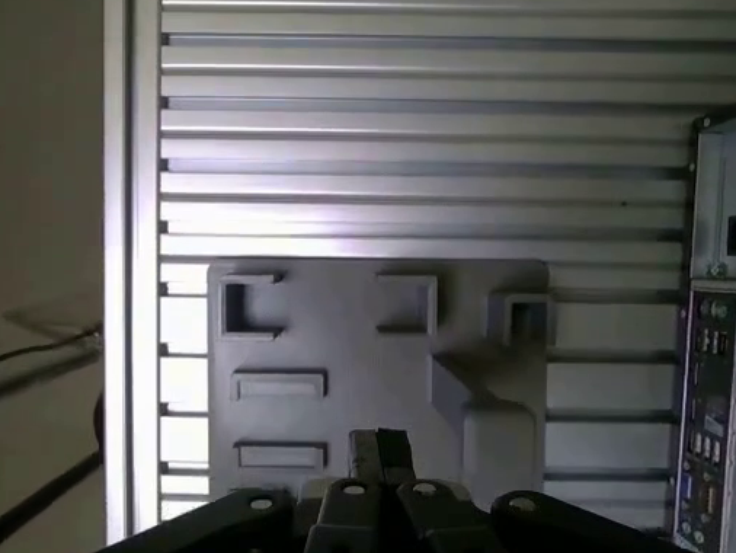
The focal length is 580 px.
Query: please estimate depth for the gray fixture @ 361,358
[cm]
Result: About 36.5 centimeters
Query: what depth is the spot at pixel 502,425 at
[cm]
Result: About 23.1 centimeters
Query: How far from the camera would you say the spot at pixel 50,83 is, in cm?
Result: About 110.5 centimeters
Query: nearer the camera? the spot at pixel 554,26 or the spot at pixel 70,169
Result: The spot at pixel 554,26
Query: Where along the depth axis is the spot at pixel 598,253, counting from the camera, in cm?
Result: About 37.8 centimeters
Query: Tell me how far into the scene the spot at pixel 591,336 sits, measured from the camera. [cm]
Result: About 37.9 centimeters
Query: Range to the spot at pixel 320,6, in cm?
Result: About 36.5 centimeters
